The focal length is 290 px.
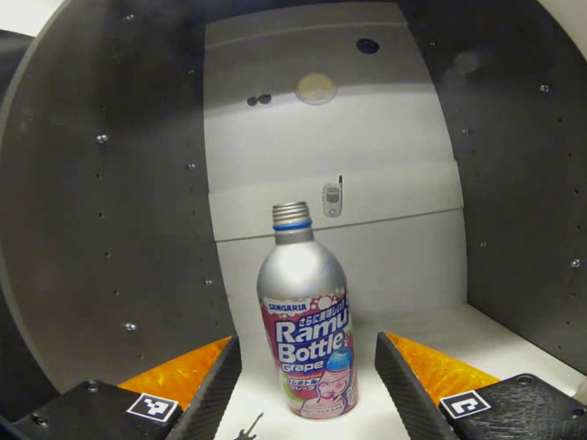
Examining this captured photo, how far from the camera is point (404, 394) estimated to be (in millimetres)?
88

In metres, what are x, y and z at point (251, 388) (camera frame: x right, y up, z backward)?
(-0.046, -0.194, -0.235)

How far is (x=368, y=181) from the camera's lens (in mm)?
328

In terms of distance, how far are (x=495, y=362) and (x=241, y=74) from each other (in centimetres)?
49.6

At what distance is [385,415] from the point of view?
164mm

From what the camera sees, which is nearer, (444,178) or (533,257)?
(533,257)

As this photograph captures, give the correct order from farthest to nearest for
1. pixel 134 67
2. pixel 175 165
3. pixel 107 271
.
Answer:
1. pixel 175 165
2. pixel 134 67
3. pixel 107 271

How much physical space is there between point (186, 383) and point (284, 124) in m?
0.324

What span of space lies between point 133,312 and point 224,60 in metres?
0.379

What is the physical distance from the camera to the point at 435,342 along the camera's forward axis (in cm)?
26.2

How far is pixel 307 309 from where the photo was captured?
0.521 ft

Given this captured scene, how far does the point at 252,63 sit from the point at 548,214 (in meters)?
0.406

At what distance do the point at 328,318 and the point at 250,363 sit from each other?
0.191 m

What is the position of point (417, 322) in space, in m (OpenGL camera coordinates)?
(0.162, -0.155, -0.320)

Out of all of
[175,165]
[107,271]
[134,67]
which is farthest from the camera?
[175,165]

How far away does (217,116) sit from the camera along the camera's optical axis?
1.115 ft

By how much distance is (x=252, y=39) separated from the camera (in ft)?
1.093

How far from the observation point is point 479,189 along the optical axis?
275 mm

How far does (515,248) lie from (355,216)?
0.192 m

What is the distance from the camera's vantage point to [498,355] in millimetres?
192

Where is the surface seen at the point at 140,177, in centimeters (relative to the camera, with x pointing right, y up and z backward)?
(-14.9, 4.5, -23.9)

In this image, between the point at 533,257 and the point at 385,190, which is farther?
the point at 385,190
